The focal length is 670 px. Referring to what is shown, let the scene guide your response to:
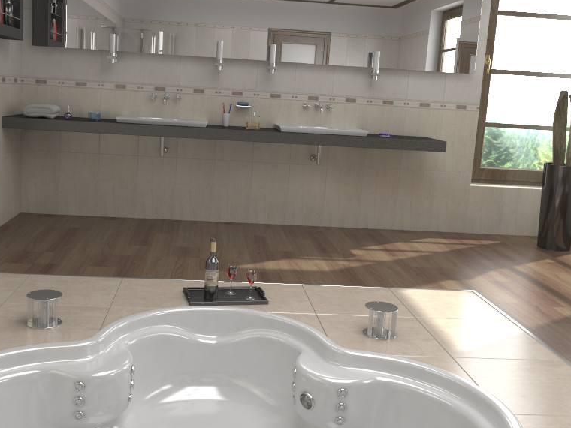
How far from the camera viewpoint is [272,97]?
5.25 metres

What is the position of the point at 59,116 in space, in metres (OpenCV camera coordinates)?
(-1.73, -0.74, 5.00)

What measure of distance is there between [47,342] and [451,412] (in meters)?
1.61

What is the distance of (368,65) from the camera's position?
5212 mm

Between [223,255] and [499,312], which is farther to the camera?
[223,255]

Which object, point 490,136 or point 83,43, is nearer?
point 83,43

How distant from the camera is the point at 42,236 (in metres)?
4.47

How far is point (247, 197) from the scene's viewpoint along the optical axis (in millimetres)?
5377

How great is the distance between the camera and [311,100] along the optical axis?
5.29 metres

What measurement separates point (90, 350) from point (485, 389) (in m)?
1.55

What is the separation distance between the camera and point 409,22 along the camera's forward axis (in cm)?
519

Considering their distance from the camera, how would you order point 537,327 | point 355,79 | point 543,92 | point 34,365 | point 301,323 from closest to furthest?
point 34,365 → point 301,323 → point 537,327 → point 355,79 → point 543,92

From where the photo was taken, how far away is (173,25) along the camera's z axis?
4.98 metres

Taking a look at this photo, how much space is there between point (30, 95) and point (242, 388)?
3088 mm

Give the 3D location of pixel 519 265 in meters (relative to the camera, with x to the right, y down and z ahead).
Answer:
(1.59, 0.35, 4.63)

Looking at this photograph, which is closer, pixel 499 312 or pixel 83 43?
pixel 499 312

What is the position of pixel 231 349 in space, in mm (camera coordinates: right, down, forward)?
(-257, 646, 3187)

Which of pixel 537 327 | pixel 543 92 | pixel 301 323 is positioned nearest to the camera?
pixel 301 323

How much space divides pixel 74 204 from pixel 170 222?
2.55ft

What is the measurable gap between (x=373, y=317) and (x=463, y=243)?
240 cm

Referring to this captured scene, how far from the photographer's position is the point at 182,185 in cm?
529

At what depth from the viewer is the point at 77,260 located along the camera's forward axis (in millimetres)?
3927

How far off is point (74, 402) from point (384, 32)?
3.74 m
